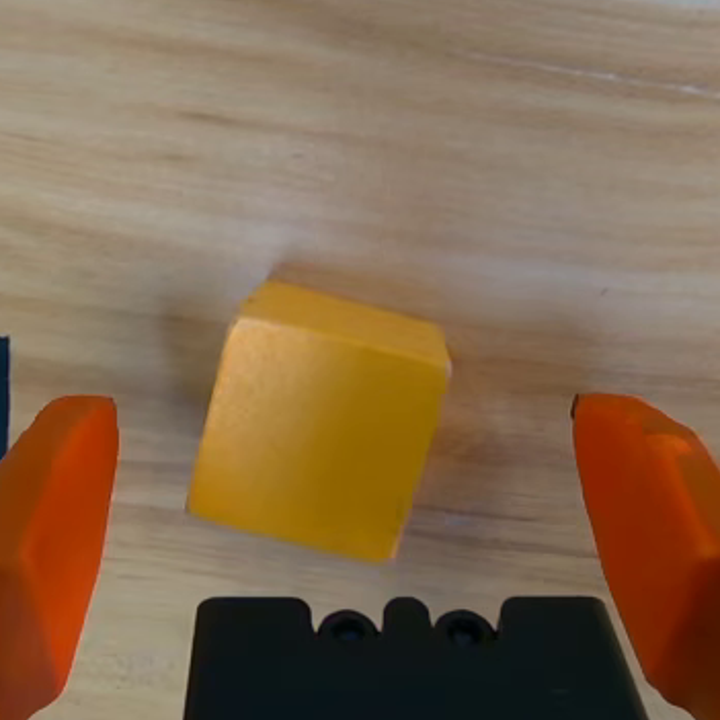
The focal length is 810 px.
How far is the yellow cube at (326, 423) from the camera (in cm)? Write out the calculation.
Actual span ≈ 3.8 cm
Endpoints: (214, 393), (426, 450)
Apparent span = √((426 − 214)² + (450 − 393)²) = 220 px
Distance = focal length × actual span ÷ apparent span = 810 × 3.8 ÷ 220 = 14.0 cm
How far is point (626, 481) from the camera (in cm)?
12.8
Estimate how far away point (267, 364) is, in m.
0.14
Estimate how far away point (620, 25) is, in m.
0.15
